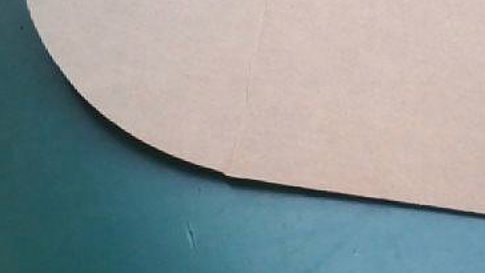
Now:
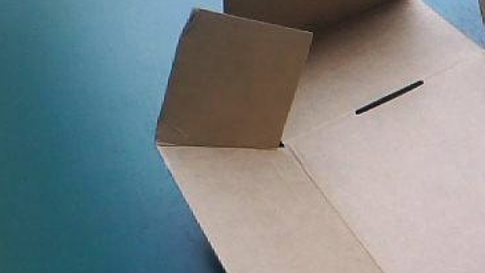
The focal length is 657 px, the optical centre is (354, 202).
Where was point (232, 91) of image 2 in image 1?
out of view
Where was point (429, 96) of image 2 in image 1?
out of view
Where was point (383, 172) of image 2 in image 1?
out of view
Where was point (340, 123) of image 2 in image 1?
out of view
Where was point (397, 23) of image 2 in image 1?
out of view
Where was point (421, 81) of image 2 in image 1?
out of view
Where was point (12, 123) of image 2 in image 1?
out of view
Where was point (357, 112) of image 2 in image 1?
out of view
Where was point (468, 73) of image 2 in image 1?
out of view
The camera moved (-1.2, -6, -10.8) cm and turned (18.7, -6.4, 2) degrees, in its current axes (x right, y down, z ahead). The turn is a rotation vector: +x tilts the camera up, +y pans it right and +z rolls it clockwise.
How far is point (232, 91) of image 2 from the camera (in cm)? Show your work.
In image 1: out of view, so can't triangulate
Estimated depth ≈ 43.5 cm
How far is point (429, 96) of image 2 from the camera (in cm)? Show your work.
In image 1: out of view, so can't triangulate
Estimated depth ≈ 50.4 cm
